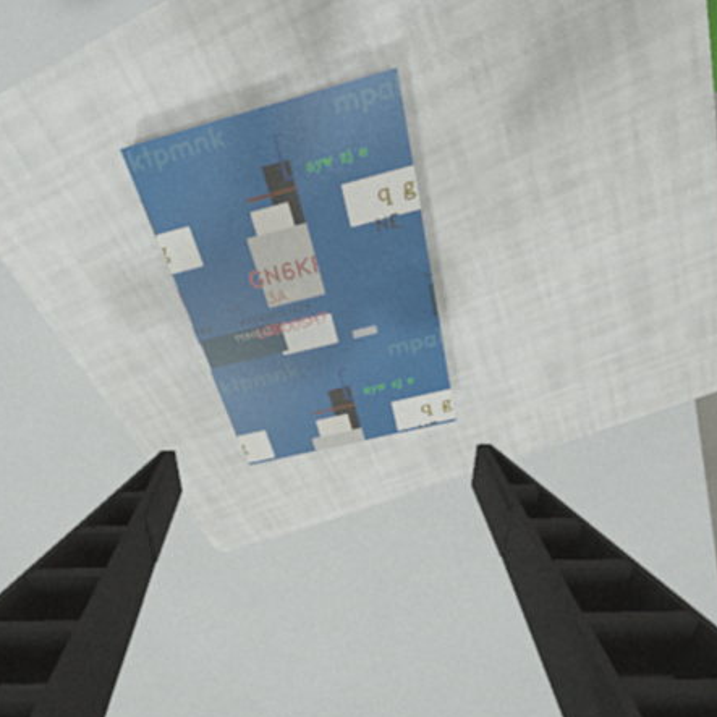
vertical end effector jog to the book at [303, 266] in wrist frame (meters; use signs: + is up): +0.022
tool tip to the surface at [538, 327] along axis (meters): 0.140
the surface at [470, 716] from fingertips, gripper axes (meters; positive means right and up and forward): (+0.135, -0.402, +0.140)
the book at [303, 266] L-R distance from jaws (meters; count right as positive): -0.009
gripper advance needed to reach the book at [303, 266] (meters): 0.120
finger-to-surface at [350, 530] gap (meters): 0.224
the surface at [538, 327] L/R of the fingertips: right
